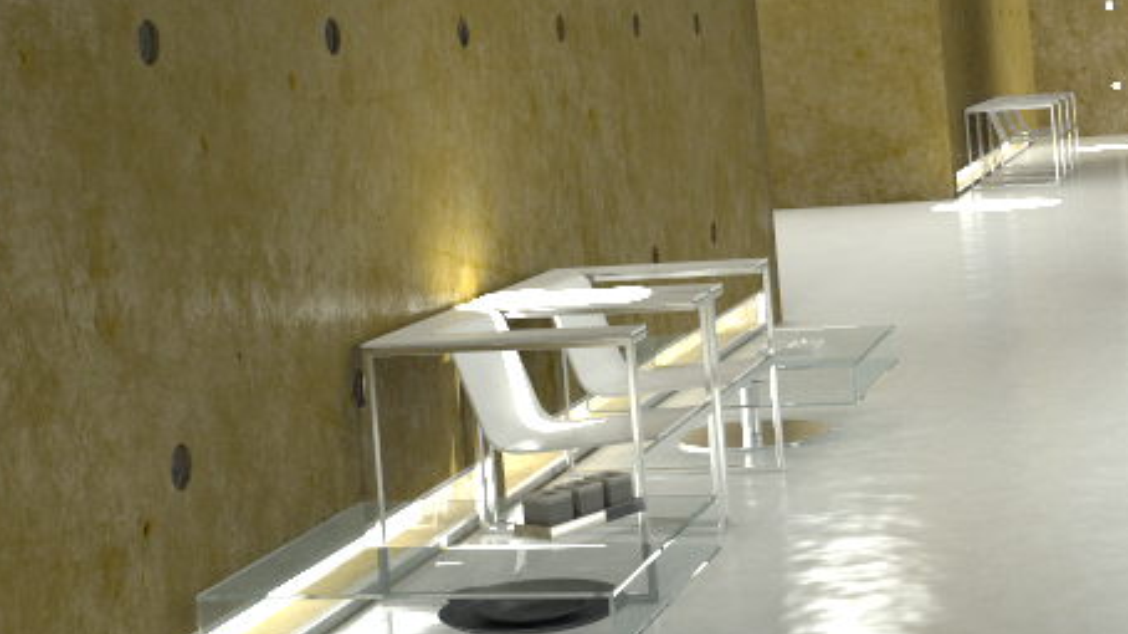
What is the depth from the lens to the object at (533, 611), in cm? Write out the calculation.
Edges: (481, 609), (603, 604)
Real span parallel to the image plane ≈ 25.5 cm
Apparent span = √((603 - 481)² + (609 - 604)²) = 122 px
Focal length ≈ 2200 px
Depth = focal length · real span / apparent span = 2200 · 25.5 / 122 = 459.8 cm
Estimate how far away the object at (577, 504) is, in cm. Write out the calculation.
Edges: (512, 528), (637, 494)
Real span parallel to the image plane ≈ 29.2 cm
Apparent span = √((637 - 512)² + (528 - 494)²) = 130 px
Depth = focal length · real span / apparent span = 2200 · 29.2 / 130 = 494.2 cm
